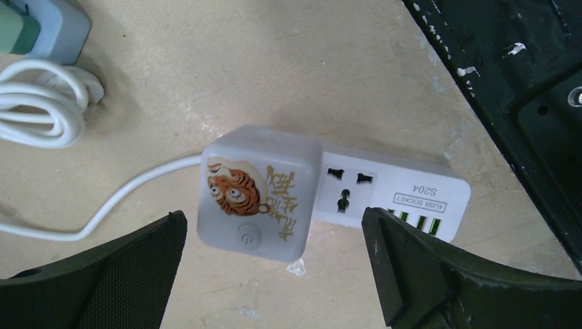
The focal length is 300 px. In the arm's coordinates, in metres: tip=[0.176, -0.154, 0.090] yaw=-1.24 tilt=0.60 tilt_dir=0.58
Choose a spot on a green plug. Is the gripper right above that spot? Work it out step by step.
Green plug: pixel (18, 25)
Going straight down, the gripper lands at: (279, 215)
Error right in the image ≈ -0.170 m
Error up in the image ≈ 0.097 m
Image right, in the arm's axes = (cos(yaw), sin(yaw)) = (cos(-1.24), sin(-1.24)) = (0.325, -0.946)
Image up, in the arm's axes = (-sin(yaw), cos(yaw)) = (0.946, 0.325)
Move = error right · image right + error up · image up = -0.170 · (0.325, -0.946) + 0.097 · (0.946, 0.325) = (0.037, 0.192) m
Target = tip + move = (0.176, -0.154) + (0.037, 0.192) = (0.213, 0.038) m
Length of the move = √(0.037² + 0.192²) = 0.196 m
Lined up (within 0.02 m)? 0.196 ≥ 0.02, so no
